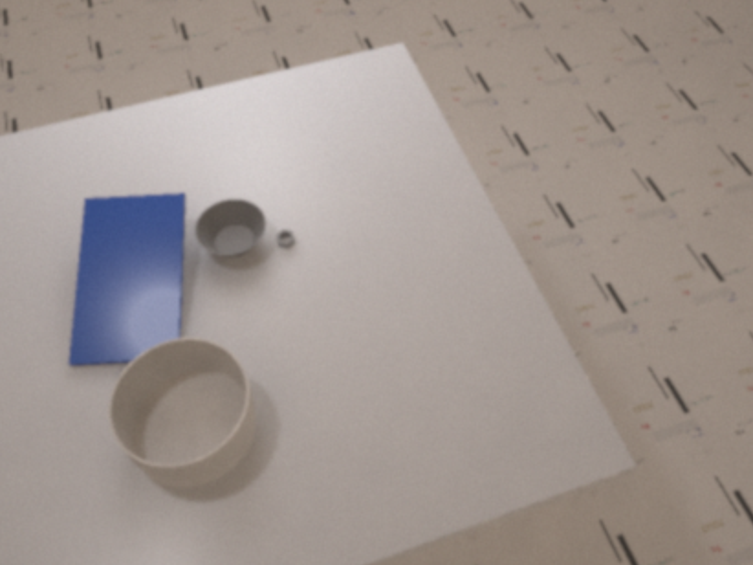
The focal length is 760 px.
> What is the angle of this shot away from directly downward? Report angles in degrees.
33
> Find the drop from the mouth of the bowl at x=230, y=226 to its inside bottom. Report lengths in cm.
3.6
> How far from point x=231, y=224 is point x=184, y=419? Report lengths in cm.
31.9
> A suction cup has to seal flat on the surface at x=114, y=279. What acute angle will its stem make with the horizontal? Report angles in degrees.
76
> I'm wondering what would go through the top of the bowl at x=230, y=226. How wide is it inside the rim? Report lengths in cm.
10.3
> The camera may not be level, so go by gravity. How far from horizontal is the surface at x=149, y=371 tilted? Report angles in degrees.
88
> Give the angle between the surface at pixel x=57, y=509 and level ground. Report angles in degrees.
0
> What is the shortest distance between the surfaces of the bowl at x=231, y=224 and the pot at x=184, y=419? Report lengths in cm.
16.1
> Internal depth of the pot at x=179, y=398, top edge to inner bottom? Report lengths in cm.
8.0
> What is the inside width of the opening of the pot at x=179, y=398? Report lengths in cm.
16.3
